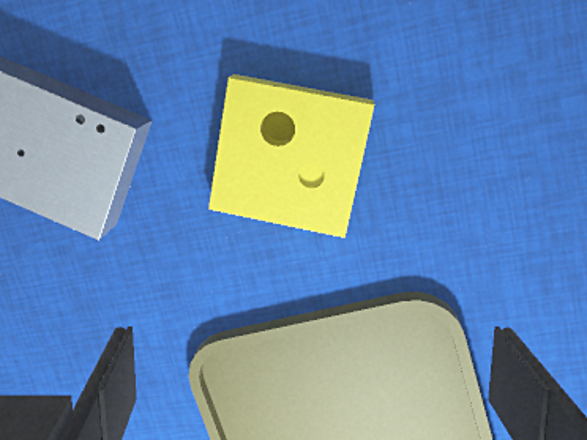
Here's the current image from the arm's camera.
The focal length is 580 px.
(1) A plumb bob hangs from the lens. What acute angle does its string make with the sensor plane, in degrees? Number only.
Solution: 70
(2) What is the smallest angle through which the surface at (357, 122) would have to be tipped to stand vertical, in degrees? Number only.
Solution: 90
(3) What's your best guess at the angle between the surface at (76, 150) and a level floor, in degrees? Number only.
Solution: 0
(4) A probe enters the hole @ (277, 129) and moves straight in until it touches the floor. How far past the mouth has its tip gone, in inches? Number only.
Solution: 0.7
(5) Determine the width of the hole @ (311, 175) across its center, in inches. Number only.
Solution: 0.7
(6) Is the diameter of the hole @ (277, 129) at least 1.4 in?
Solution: Nope.
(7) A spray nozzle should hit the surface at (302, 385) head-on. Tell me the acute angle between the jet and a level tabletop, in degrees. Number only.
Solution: 90
